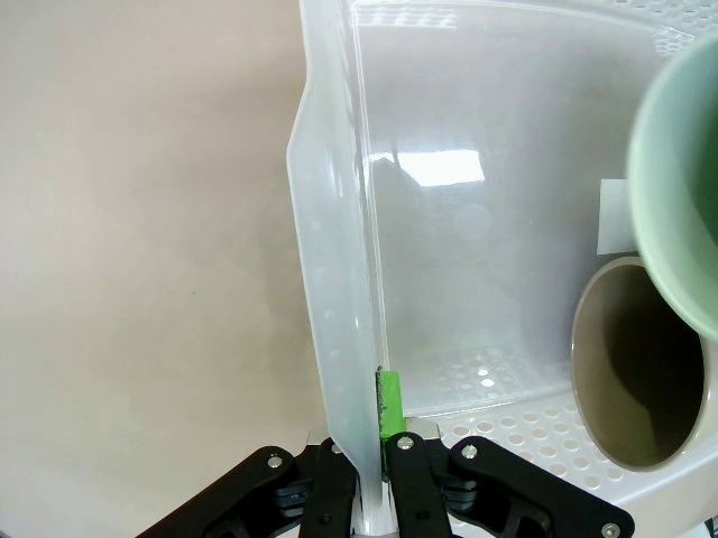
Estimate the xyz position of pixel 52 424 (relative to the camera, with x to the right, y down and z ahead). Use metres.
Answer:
(-0.180, 0.088, 0.187)

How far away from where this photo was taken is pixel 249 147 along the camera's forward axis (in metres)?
0.152

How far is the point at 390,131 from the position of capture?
0.153 meters

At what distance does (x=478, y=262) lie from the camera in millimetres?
175

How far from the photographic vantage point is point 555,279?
0.591 ft

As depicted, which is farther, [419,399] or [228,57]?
[419,399]

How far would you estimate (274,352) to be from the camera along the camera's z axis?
0.181 metres

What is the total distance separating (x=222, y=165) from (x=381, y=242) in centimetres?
7.2

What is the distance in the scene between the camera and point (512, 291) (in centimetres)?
18.0

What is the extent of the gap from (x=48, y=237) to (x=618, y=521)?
233 mm

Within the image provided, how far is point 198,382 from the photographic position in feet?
0.603

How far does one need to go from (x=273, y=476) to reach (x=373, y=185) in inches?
4.48

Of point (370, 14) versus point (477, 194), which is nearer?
point (370, 14)

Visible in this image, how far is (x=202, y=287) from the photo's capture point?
0.169 meters

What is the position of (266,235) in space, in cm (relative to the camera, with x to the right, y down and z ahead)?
(-3.4, -1.7, 16.4)

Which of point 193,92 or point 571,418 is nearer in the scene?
point 193,92

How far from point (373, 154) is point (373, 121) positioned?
0.043 feet

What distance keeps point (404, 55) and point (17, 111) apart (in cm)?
17.9

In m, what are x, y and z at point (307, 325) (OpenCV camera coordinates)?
(-0.019, 0.021, 0.178)

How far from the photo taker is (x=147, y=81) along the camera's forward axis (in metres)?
0.138

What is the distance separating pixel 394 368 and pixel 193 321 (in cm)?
9.6
